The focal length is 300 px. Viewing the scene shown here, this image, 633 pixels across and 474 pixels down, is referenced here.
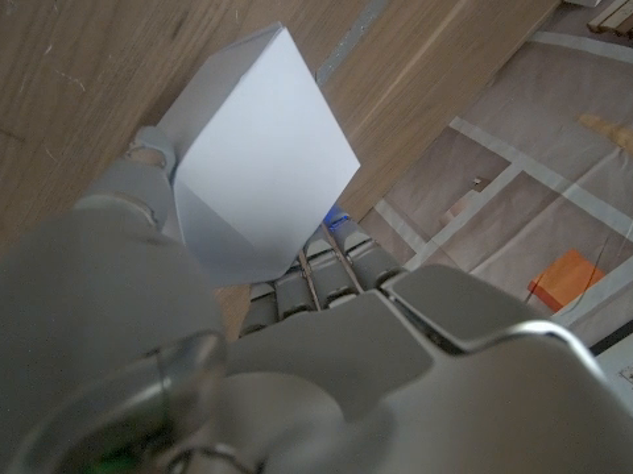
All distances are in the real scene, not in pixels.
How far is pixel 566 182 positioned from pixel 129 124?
0.487 meters

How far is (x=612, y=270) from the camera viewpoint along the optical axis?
35.4 centimetres

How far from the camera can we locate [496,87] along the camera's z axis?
48.1 centimetres

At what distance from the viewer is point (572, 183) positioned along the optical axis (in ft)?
1.289

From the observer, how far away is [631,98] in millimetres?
389

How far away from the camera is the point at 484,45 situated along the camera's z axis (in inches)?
17.18

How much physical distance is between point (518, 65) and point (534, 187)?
18.5cm

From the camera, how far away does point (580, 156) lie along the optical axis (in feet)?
1.299

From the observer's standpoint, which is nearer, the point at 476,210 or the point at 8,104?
the point at 8,104

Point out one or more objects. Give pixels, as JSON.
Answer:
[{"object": "white carton", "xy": [255, 166]}]

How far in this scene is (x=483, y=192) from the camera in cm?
44.3

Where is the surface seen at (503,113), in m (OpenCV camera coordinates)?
(0.265, -0.163, 0.461)

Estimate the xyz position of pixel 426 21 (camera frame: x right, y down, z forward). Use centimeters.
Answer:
(12.1, -22.4, 35.4)

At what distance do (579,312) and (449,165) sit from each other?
0.768 feet

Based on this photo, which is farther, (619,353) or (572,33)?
(572,33)

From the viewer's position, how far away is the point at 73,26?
18.2 cm

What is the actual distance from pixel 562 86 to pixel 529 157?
0.096 meters
